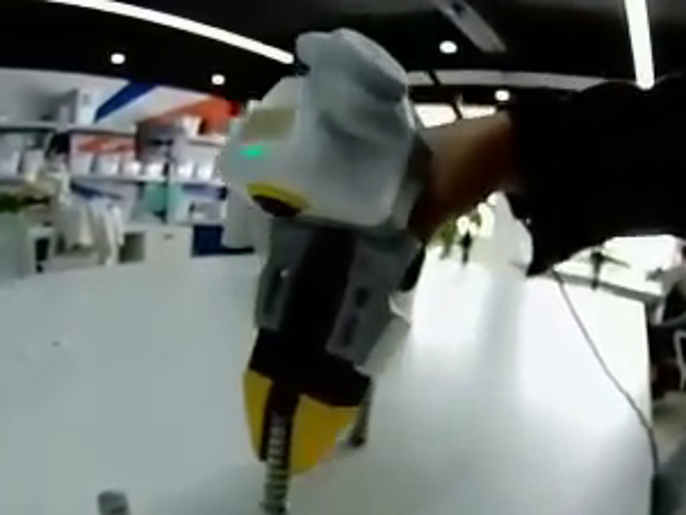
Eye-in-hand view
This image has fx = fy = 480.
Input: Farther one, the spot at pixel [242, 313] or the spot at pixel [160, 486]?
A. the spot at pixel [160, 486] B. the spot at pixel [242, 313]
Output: B
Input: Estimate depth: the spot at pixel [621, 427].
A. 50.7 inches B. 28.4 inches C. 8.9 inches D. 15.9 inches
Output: D
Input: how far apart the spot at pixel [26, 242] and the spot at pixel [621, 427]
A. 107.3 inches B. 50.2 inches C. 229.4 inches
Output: B
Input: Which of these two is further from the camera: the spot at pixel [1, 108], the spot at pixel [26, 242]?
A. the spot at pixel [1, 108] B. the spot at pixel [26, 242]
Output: A
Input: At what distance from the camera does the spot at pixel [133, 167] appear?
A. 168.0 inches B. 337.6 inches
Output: A
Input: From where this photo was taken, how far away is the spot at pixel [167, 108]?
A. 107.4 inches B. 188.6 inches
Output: B
